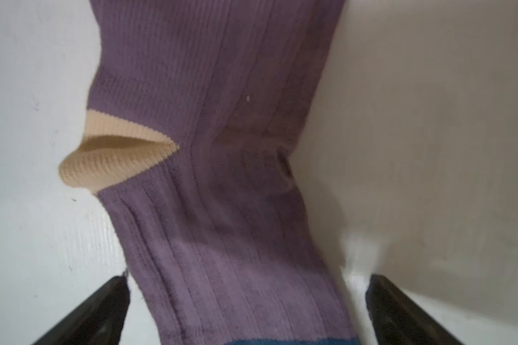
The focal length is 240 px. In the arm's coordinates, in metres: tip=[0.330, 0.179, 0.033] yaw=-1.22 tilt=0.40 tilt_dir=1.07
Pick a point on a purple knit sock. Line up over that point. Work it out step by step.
Purple knit sock: at (216, 16)
Going straight down, the gripper lands at: (252, 268)
Error right in the picture ~ -0.011 m
Error up in the picture ~ 0.095 m
Picture right, in the arm's axes = (cos(yaw), sin(yaw)) = (cos(-1.22), sin(-1.22)) = (0.344, -0.939)
Picture up, in the arm's axes = (-sin(yaw), cos(yaw)) = (0.939, 0.344)
Move = error right * picture right + error up * picture up = -0.011 * (0.344, -0.939) + 0.095 * (0.939, 0.344) = (0.085, 0.043) m
Target = tip + move = (0.330, 0.179) + (0.085, 0.043) = (0.415, 0.222) m
Length of the move = sqrt(0.085**2 + 0.043**2) = 0.095 m
Lined up before the move (within 0.02 m)? 0.095 >= 0.02, so no
